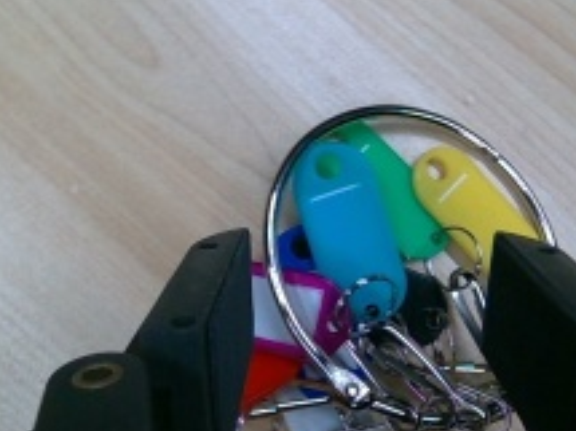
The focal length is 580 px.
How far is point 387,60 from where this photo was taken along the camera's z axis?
0.175 metres

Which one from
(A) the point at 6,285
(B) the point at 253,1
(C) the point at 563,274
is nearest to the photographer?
(C) the point at 563,274

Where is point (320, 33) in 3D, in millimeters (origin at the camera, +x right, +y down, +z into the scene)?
(10, -53, 174)

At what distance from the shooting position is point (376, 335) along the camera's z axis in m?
0.147

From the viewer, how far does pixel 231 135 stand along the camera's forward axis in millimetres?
166

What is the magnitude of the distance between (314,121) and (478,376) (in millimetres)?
83

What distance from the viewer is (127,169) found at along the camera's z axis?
16.1 centimetres

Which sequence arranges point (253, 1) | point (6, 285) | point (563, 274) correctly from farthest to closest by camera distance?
point (253, 1), point (6, 285), point (563, 274)

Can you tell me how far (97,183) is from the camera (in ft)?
0.525

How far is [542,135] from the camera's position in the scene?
17.5 cm

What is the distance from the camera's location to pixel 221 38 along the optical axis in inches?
6.72

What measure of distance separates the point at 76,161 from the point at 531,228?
12.9cm

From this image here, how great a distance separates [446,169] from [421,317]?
1.69 inches

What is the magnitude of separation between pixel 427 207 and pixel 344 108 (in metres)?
0.038

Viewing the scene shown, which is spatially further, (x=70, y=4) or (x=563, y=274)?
(x=70, y=4)

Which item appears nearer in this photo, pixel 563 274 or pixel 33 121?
pixel 563 274

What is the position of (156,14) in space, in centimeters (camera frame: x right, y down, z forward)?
(-3.6, -5.6, 17.0)

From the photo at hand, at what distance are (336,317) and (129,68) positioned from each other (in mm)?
89

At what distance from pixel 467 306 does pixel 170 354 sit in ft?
0.341

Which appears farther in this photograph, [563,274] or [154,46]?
[154,46]

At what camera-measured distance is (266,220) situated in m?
0.142

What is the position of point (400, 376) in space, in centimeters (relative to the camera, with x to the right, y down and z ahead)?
(2.9, 4.1, 14.4)

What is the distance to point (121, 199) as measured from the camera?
0.160m
